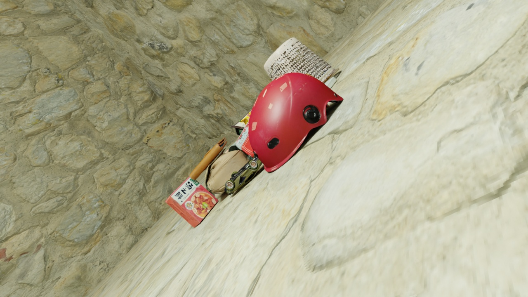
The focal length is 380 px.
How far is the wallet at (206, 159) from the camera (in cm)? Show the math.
Endpoints: (225, 138), (191, 178)
Physical size ≈ 15.9 cm
Apparent size = √((225 − 191)² + (178 − 138)²) = 52 px
Depth = focal length × physical size / apparent size = 380 × 15.9 / 52 = 116.2 cm
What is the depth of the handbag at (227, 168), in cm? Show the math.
Endpoints: (239, 150), (207, 189)
Physical size ≈ 15.1 cm
Apparent size = √((239 − 207)² + (189 − 150)²) = 50 px
Depth = focal length × physical size / apparent size = 380 × 15.1 / 50 = 114.8 cm
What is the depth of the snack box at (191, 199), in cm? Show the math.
Endpoints: (177, 188), (207, 214)
Physical size ≈ 11.7 cm
Apparent size = √((207 − 177)² + (214 − 188)²) = 40 px
Depth = focal length × physical size / apparent size = 380 × 11.7 / 40 = 111.2 cm
